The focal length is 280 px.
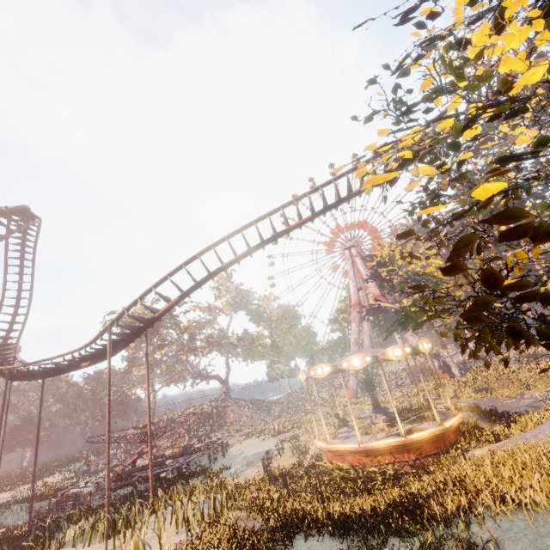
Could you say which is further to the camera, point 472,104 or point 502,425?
point 502,425

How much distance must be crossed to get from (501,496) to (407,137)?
8140 millimetres

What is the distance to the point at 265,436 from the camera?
30203 mm

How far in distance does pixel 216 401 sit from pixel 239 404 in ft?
15.8

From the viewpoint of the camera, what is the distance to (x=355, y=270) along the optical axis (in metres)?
57.5

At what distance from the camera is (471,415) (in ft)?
51.2

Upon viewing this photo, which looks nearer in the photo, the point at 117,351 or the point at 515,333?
the point at 515,333

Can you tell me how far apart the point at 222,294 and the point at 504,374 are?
58.7 metres

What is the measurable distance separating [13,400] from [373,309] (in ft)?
269

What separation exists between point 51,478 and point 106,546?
31.0 meters

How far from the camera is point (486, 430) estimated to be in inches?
514

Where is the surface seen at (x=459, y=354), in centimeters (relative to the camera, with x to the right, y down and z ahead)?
(4554, 1964, 6794)

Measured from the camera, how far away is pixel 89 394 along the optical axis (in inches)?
3004

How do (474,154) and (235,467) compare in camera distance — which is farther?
(474,154)

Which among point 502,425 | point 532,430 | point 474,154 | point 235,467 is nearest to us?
point 532,430

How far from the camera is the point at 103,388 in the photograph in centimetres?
7194

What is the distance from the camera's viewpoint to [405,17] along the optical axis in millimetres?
2553

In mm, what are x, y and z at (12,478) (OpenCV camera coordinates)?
(-34906, 27022, 36562)

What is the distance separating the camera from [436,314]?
138 inches

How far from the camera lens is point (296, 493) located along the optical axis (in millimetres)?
13070

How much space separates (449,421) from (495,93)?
14.7 m

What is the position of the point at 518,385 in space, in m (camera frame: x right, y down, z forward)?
(22.91, 10.38, 25.86)

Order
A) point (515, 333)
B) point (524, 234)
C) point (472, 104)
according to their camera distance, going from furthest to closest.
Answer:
point (472, 104)
point (515, 333)
point (524, 234)
